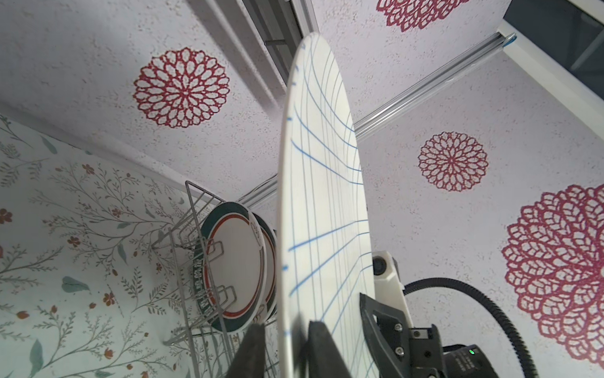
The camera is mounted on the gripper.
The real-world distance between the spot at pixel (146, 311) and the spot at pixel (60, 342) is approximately 11.9 cm.
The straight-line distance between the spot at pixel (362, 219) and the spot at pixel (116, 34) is 38.6 cm.
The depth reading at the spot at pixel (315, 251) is 11.0 cm.
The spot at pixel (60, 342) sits 26.6 cm from the camera.
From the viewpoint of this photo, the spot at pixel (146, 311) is 38.1 cm away.
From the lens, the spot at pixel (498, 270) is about 67.6 cm away.
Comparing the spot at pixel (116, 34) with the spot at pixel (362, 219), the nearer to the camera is the spot at pixel (362, 219).
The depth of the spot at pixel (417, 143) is 80.5 cm.
